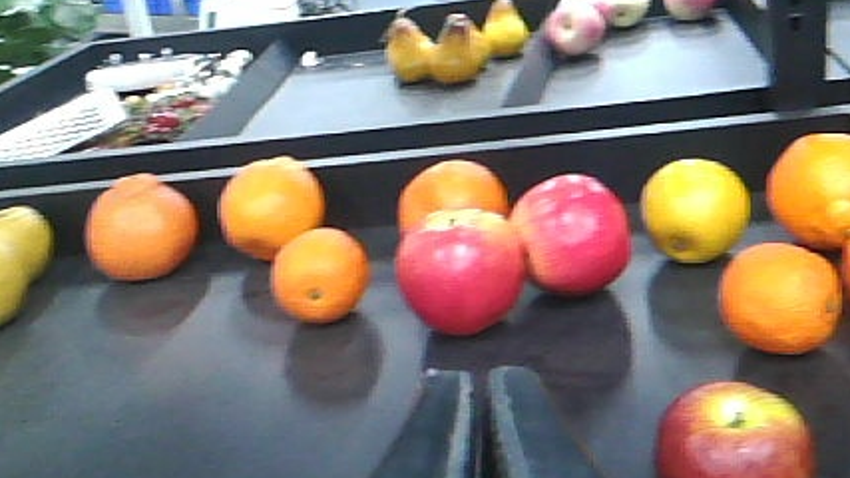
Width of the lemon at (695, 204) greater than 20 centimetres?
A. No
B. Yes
A
